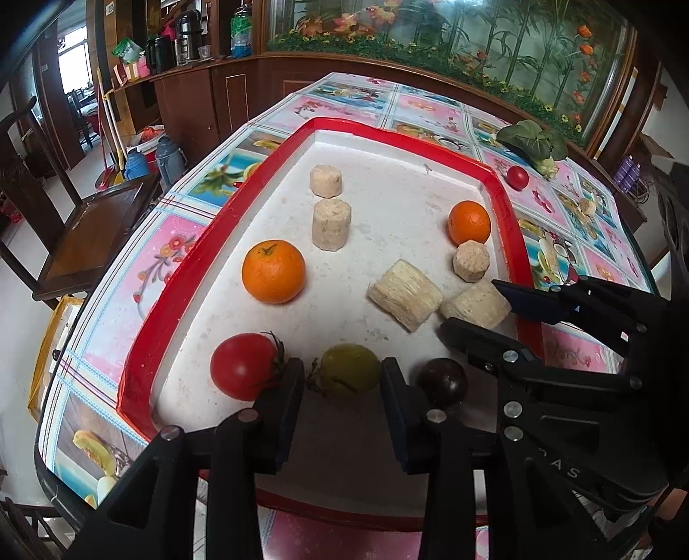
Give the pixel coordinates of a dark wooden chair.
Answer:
(86, 223)

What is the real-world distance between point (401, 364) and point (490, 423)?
65 millimetres

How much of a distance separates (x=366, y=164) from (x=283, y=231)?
0.119m

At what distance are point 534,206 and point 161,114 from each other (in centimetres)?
168.8

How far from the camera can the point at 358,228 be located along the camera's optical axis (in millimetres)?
182

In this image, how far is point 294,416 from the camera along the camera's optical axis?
0.081m

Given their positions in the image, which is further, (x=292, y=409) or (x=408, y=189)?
(x=408, y=189)

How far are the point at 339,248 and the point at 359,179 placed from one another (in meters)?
0.086

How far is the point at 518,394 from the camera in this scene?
0.076 metres

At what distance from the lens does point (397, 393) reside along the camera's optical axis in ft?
0.271

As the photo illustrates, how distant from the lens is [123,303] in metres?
0.125

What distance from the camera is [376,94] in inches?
14.77

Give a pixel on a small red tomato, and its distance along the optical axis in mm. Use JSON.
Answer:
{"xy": [517, 176], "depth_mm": 247}

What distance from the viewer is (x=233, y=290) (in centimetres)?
14.6

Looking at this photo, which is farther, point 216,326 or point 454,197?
point 454,197

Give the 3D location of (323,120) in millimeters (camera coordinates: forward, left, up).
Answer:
(224, 18, 177)

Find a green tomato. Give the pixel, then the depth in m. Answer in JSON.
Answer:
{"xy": [350, 370], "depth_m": 0.104}

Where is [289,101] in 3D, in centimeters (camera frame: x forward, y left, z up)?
(29.5, 7.3, 27.6)

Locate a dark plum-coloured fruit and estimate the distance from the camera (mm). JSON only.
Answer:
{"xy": [444, 383], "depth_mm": 107}

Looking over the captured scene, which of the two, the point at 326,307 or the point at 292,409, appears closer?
the point at 292,409

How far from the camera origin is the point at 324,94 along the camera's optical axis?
1.093 ft

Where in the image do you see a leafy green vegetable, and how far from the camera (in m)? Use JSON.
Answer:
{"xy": [532, 139], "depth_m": 0.299}
